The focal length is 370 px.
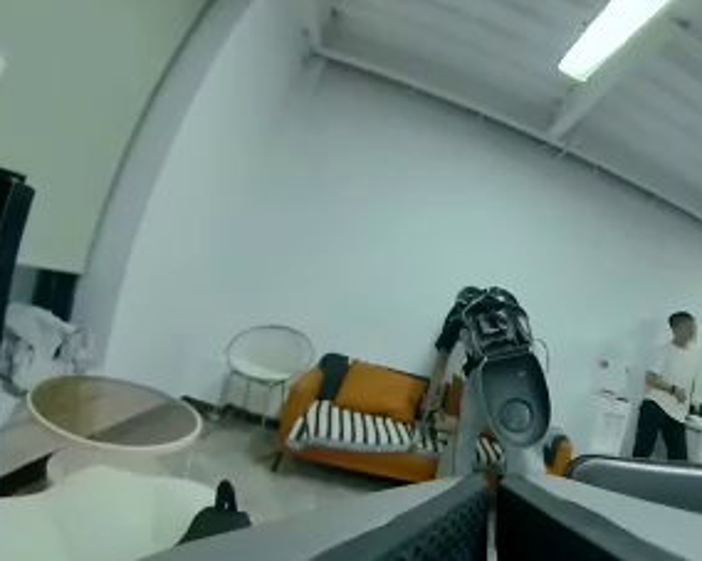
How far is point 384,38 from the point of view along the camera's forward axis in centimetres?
257.8

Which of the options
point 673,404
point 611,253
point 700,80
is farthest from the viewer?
point 611,253

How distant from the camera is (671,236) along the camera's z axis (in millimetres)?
2471

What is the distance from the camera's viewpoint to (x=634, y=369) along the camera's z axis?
7.828ft

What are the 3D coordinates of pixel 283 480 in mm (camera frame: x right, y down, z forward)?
(-407, 1042, 1935)

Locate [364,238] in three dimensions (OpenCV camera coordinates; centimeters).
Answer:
(9.0, -29.5, 268.3)

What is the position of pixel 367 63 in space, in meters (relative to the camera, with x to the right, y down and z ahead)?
(0.037, -1.620, 2.661)

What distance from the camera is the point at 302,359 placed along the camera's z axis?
2568 mm

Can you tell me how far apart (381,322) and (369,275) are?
337mm

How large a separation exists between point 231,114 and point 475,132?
1.731 metres

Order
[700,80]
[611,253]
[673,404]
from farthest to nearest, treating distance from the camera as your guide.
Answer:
[611,253] > [673,404] > [700,80]

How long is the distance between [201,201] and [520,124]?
2244mm

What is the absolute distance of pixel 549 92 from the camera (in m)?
2.307

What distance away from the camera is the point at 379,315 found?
2628 mm

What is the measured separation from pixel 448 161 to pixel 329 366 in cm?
170.0

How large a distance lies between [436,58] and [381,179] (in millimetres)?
1012

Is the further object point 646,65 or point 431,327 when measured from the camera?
point 431,327

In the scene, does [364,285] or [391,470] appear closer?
[391,470]

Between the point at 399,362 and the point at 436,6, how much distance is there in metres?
2.372

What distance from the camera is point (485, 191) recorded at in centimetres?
264.1

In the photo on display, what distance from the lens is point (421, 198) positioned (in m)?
2.675

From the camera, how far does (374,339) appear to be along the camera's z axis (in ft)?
8.579

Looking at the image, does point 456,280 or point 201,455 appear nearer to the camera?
point 201,455
